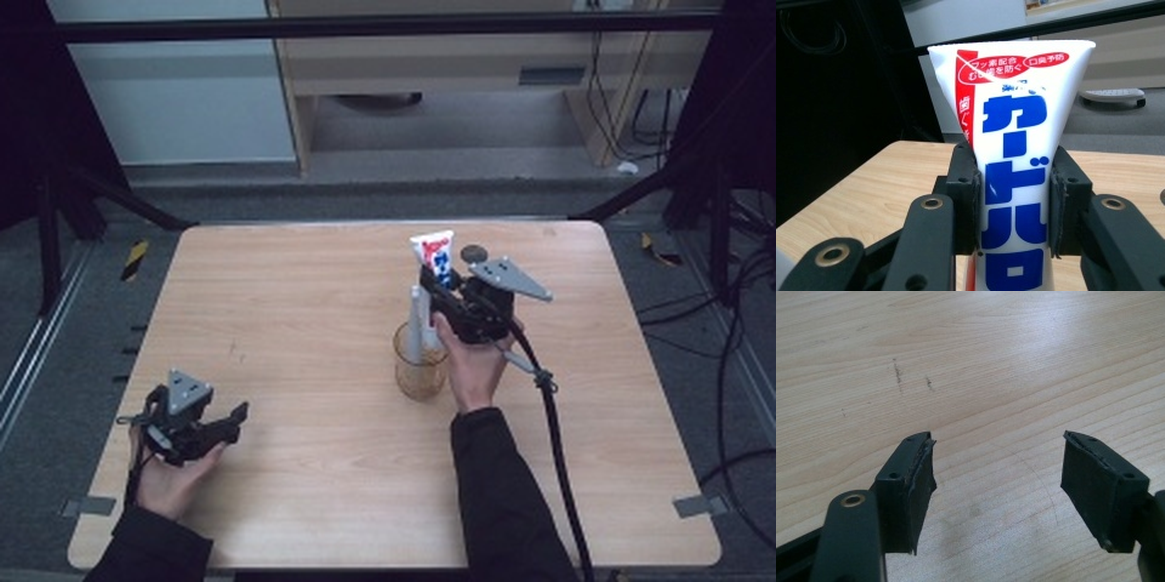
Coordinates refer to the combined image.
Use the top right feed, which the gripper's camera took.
What distance is the white toothpaste tube at (1012, 159) from the camera at? Answer: Approx. 83mm.
Say whether the spot at (1132, 172) is located less than 800mm from the camera that shot this. Answer: Yes.
How far apart, point to point, are the white toothpaste tube at (1012, 159) and the spot at (1098, 204)? Answer: Approx. 28mm.
Which of the two, the spot at (822, 75) or the spot at (1006, 35), is further from the camera? Answer: The spot at (822, 75).
